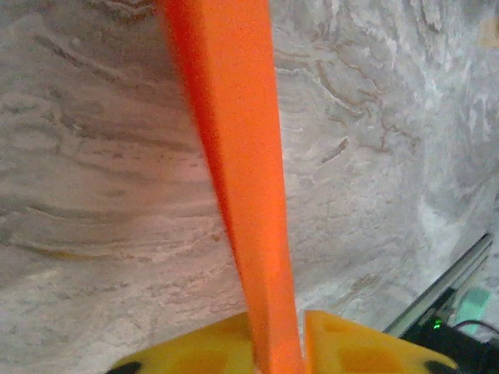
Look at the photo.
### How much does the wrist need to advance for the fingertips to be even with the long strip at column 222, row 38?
Close to 44 mm.

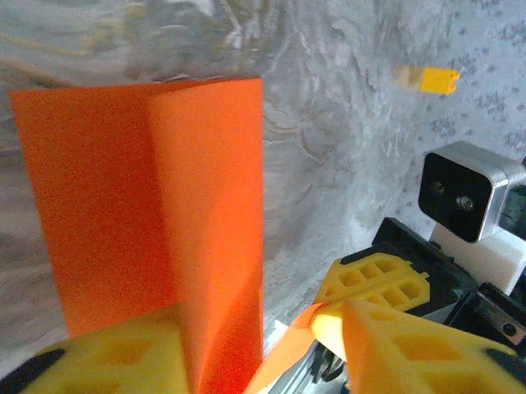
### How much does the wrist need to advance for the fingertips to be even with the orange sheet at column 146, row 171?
Close to 16 mm.

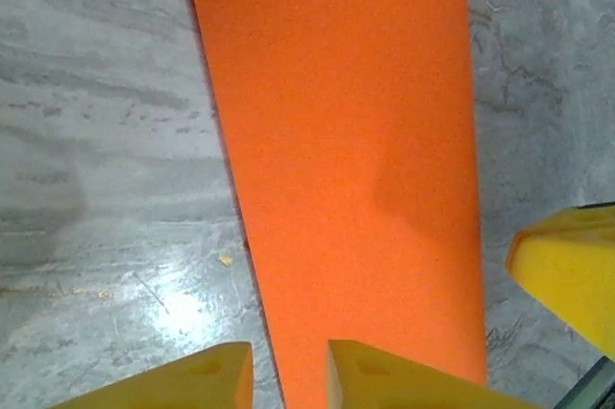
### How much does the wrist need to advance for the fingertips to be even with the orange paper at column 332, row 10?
Close to 73 mm.

